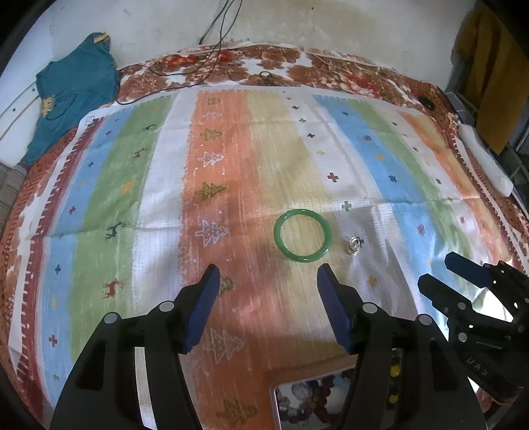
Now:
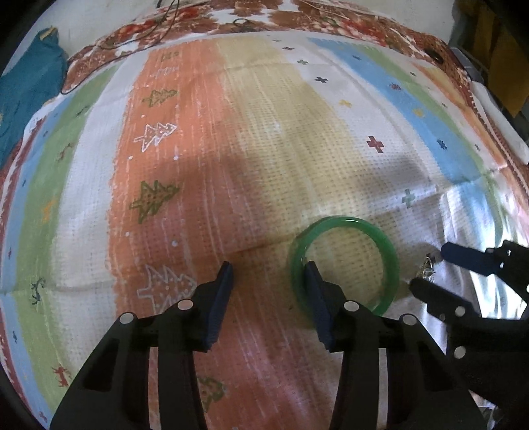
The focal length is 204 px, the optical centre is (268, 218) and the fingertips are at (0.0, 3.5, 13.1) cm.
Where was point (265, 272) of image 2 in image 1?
[263, 228]
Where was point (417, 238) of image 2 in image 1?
[350, 227]
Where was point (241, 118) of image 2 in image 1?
[259, 158]
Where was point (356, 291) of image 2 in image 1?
[308, 246]
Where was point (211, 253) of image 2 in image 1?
[238, 218]
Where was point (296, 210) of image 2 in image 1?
[281, 203]
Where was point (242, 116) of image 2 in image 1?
[260, 157]
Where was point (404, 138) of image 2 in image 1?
[356, 174]
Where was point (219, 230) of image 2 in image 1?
[243, 207]
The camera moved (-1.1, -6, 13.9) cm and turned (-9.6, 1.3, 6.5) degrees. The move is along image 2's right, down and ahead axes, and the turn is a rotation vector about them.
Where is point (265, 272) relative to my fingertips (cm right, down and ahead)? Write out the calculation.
Match in image 1: (263, 228)
Lens distortion: small
Without the rotation = (263, 228) rotated by (9.6, -1.3, -6.5) degrees = (258, 195)
Parallax in y = 195 − 272 = -77 px
Pixels from centre = 195 − 218 = -23 px
Depth = (focal length × move down − pixels from centre × move ahead) / parallax = (204 × (-6) − (-23) × 13.9) / (-77) = (-1224 − (-319.7)) / (-77) = -904.3 / (-77) = 11.7 cm
Right of the camera = (x − centre x) × depth / focal length = (265 − 268) × 11.7 / 204 = -0.2 cm
Down from the camera = (y − centre y) × depth / focal length = (272 − 218) × 11.7 / 204 = 3.1 cm
Offset = (right, down, depth) − fingertips = (-0.2, 3.1, 11.7) − (0.0, 3.5, 13.1) = (-0.2, -0.4, -1.4) cm
Between the fingers? yes
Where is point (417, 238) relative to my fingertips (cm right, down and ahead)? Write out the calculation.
Match in image 1: (350, 227)
Lens distortion: too large to triangulate
Estimated depth ≈ 12.6 cm
Right of the camera ≈ 11.6 cm
Down from the camera ≈ 1.6 cm
Offset = (right, down, depth) − fingertips = (11.6, 1.6, 12.6) − (0.0, 3.5, 13.1) = (11.6, -1.9, -0.5) cm
Between the fingers? no
